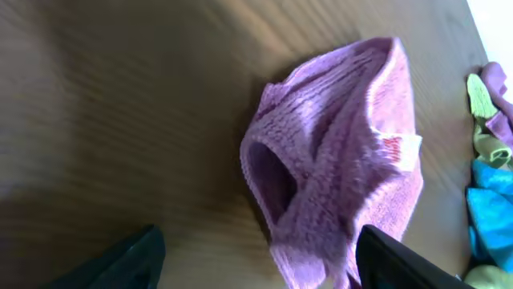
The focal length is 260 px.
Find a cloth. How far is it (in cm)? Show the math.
Location: (489, 197)
Edge pixels: (490, 166), (490, 255)
Apparent size = 255 - 166 = 89 px
True size: about 13.9 cm
Depth = focal length * true size / apparent size = 260 * 13.9 / 89 = 40.6 cm
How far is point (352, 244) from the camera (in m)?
0.103
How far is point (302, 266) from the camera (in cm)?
11.6
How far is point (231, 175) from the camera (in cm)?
12.6
